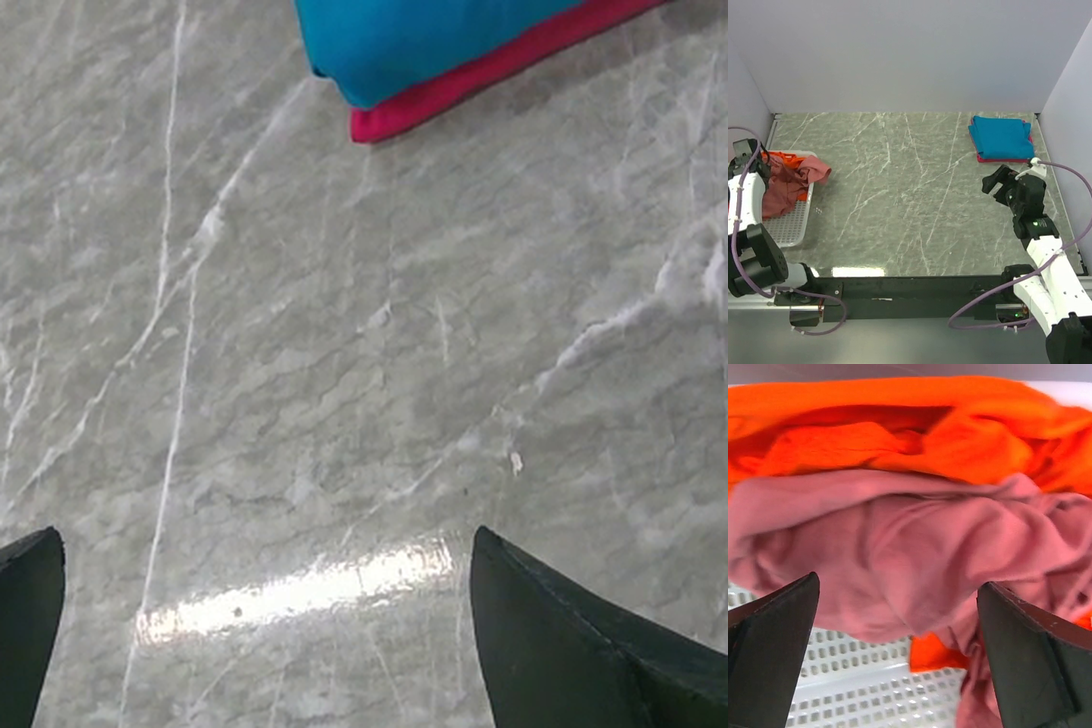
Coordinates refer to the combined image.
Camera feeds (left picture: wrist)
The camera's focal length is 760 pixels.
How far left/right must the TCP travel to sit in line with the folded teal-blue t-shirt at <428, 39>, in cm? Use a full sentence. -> I need to move sideways to line up with the folded teal-blue t-shirt at <428, 39>, and the move is 5.2cm right.
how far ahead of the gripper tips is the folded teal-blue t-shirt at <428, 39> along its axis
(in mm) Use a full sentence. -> The along-axis distance from the fingertips to the folded teal-blue t-shirt at <428, 39> works out to 200mm.
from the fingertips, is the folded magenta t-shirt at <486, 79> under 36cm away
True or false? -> True
